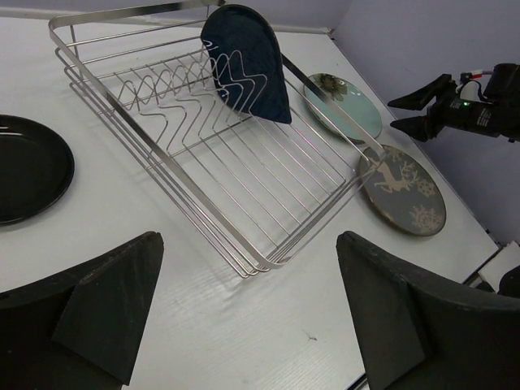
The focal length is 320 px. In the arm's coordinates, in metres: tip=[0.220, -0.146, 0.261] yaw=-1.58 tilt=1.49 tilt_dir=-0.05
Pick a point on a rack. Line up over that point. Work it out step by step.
Rack: pixel (258, 184)
Where the gripper would land: (169, 336)
Gap right in the image ≈ 0.106 m
Gap up in the image ≈ 0.235 m
Image right, in the arm's axes = (cos(yaw), sin(yaw)) = (cos(-1.58), sin(-1.58)) = (-0.009, -1.000)
Image up, in the arm's axes = (-sin(yaw), cos(yaw)) = (1.000, -0.009)
Move = gap right × image right + gap up × image up = 0.106 × (-0.009, -1.000) + 0.235 × (1.000, -0.009) = (0.234, -0.108) m
New position = tip + move = (0.220, -0.146) + (0.234, -0.108) = (0.454, -0.254) m
Distance to move = √(0.234² + (-0.108)²) = 0.258 m
Lined up before moving (within 0.02 m)? 0.258 ≥ 0.02, so no
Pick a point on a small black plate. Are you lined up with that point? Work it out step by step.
Small black plate: pixel (36, 160)
Where the gripper would land: (169, 336)
Gap right in the image ≈ -0.190 m
Gap up in the image ≈ 0.186 m
Image right, in the arm's axes = (cos(yaw), sin(yaw)) = (cos(-1.58), sin(-1.58)) = (-0.009, -1.000)
Image up, in the arm's axes = (-sin(yaw), cos(yaw)) = (1.000, -0.009)
Move = gap right × image right + gap up × image up = -0.190 × (-0.009, -1.000) + 0.186 × (1.000, -0.009) = (0.188, 0.188) m
New position = tip + move = (0.220, -0.146) + (0.188, 0.188) = (0.408, 0.042) m
Distance to move = √(0.188² + 0.188²) = 0.266 m
Lined up (within 0.02 m)? 0.266 ≥ 0.02, so no
